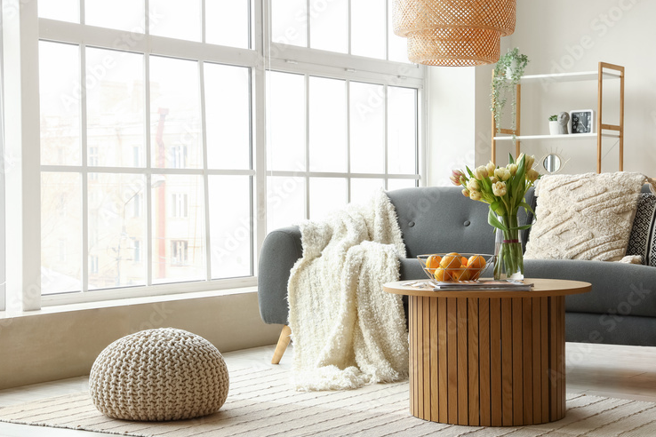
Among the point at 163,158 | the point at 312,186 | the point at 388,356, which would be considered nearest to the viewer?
the point at 388,356

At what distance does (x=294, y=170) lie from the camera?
5448mm

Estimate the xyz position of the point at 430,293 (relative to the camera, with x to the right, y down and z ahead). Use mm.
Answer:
(335, 245, 2920)

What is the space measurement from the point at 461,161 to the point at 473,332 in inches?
146

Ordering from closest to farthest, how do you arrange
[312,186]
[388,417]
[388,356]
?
[388,417] < [388,356] < [312,186]

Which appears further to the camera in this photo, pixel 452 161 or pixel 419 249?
pixel 452 161

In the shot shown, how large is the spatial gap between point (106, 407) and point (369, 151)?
3322mm

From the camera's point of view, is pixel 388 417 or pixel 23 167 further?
pixel 23 167

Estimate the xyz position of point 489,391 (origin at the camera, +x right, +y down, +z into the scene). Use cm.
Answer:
(52, 56, 289)

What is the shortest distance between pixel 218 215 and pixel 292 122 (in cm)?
81

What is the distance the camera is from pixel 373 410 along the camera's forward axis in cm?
319

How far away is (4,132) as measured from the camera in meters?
4.01

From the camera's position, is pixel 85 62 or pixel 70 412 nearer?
pixel 70 412

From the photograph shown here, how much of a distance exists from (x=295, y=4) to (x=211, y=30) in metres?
0.74

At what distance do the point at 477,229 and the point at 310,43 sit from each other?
1.83 meters

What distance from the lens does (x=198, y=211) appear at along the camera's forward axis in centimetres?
488

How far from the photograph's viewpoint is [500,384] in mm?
2890

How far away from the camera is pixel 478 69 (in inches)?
253

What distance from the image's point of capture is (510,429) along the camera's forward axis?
9.33 ft

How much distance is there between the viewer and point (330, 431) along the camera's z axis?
9.34ft

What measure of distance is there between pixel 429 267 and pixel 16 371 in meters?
1.87

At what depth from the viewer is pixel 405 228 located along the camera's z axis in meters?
4.62

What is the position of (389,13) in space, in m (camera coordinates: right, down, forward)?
(0.43, -1.44, 6.27)
